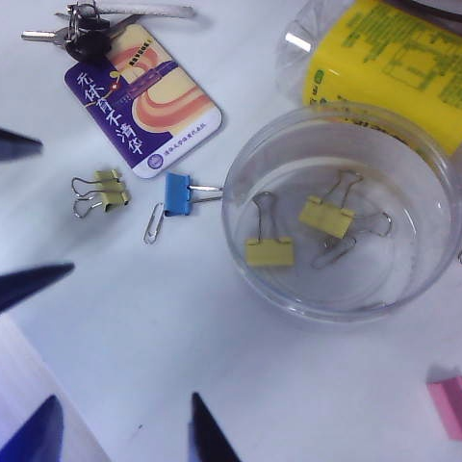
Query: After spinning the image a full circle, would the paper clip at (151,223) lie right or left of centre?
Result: left
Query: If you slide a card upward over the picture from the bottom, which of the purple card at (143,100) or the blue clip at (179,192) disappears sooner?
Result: the blue clip
